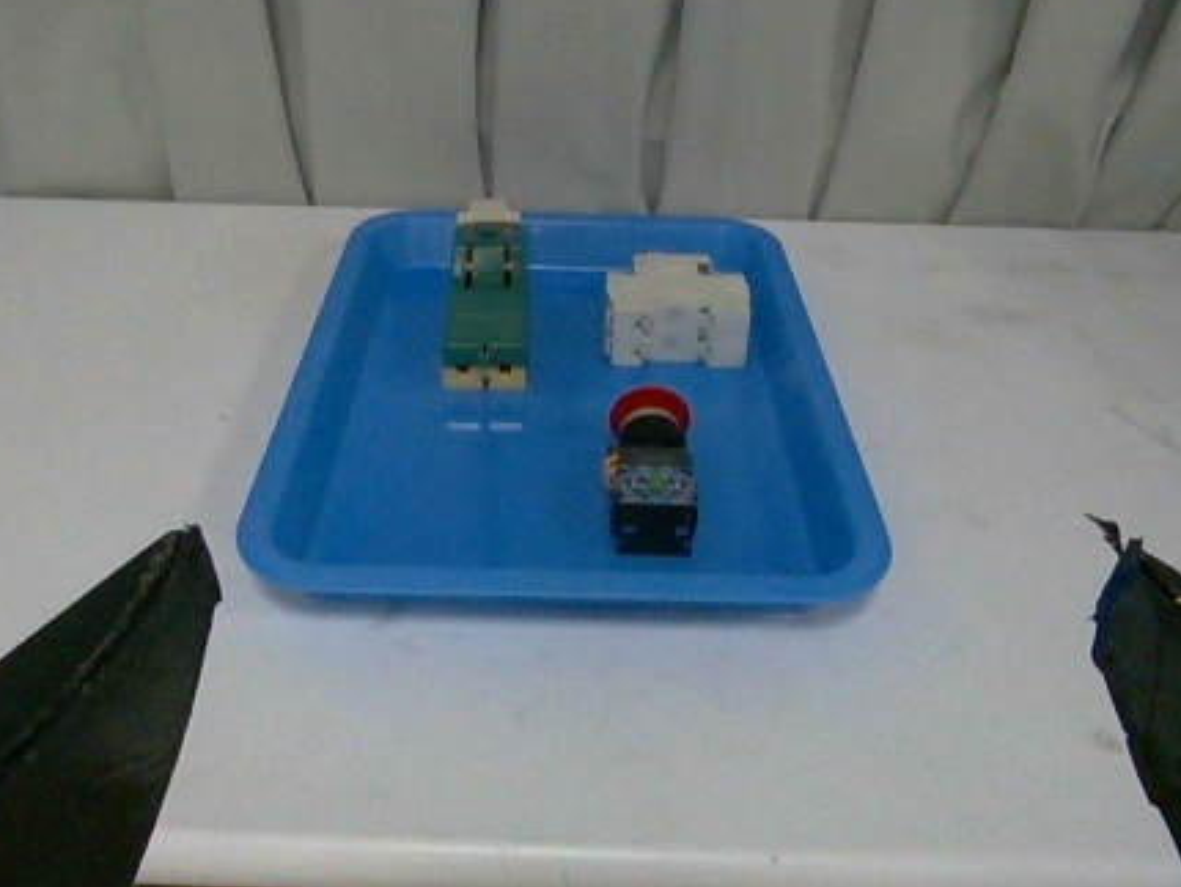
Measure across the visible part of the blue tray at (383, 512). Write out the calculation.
Actual span ≈ 26.4 cm
Edge pixels: (286, 400), (846, 421)
Span in the image = sqrt((846 - 286)^2 + (421 - 400)^2) = 560 px
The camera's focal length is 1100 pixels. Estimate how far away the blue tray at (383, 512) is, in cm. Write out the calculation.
Distance = focal length * actual span / span in the image = 1100 * 26.4 / 560 = 51.9 cm
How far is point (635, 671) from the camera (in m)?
0.425
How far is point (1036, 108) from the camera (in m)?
0.701
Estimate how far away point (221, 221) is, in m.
0.753
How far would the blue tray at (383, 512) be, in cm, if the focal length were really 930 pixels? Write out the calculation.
Distance = focal length * actual span / span in the image = 930 * 26.4 / 560 = 43.8 cm
